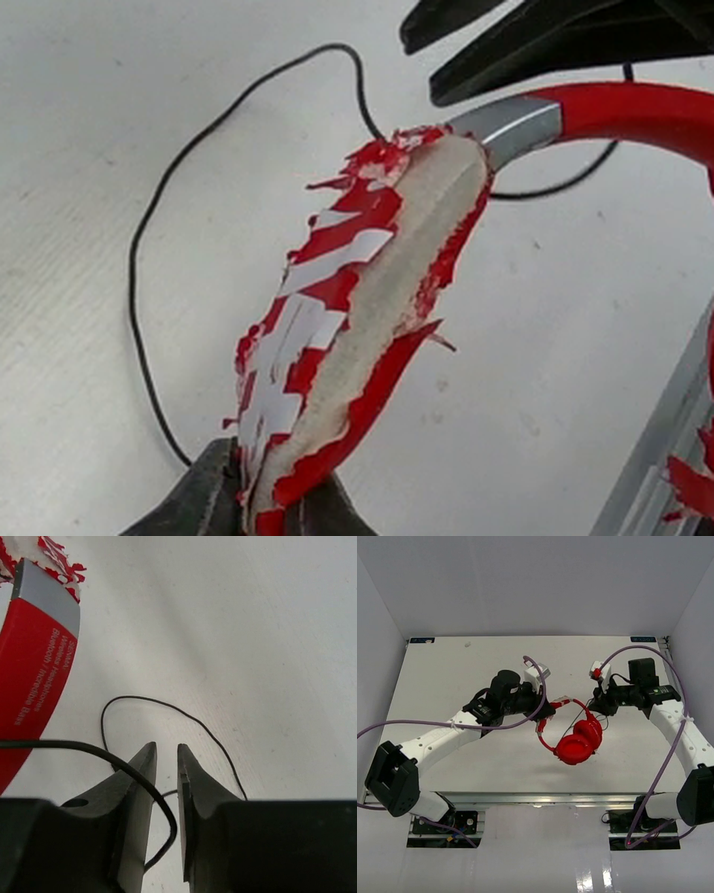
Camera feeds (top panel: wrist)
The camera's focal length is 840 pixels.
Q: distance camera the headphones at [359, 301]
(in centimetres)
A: 11.4
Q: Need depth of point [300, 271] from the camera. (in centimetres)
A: 12.7
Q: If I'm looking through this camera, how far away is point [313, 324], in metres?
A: 0.115
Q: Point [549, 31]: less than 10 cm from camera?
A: No
